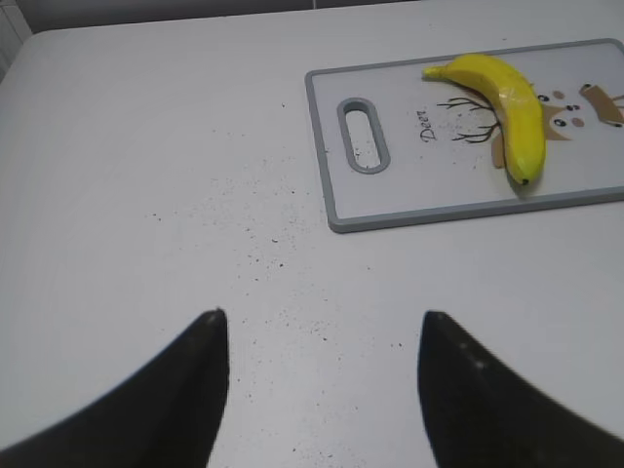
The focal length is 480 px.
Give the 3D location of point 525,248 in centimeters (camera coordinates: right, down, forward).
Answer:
(17.2, 2.3, 39.4)

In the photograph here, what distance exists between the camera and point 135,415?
7.4 centimetres

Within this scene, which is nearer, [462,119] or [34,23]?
[462,119]

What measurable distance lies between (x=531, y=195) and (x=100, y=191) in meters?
0.390

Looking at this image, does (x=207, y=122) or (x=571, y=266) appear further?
(x=207, y=122)

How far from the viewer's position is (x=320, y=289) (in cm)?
37.8

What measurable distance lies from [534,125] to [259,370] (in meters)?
0.316

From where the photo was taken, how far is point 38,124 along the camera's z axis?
51.5cm

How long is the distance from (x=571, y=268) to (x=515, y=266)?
1.69 inches

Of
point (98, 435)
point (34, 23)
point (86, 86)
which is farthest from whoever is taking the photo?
point (34, 23)

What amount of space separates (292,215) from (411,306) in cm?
13.1

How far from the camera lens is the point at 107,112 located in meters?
0.521

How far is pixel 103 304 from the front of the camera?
1.238ft

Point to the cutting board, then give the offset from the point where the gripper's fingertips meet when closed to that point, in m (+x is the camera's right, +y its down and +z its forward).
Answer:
(336, 222), offset (0.016, -0.030, 0.290)

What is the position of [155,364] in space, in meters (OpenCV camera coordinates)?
(-0.030, 0.027, 0.091)

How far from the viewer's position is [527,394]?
0.081 m

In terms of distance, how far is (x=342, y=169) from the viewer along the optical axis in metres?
0.450

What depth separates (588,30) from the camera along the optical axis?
0.577 m
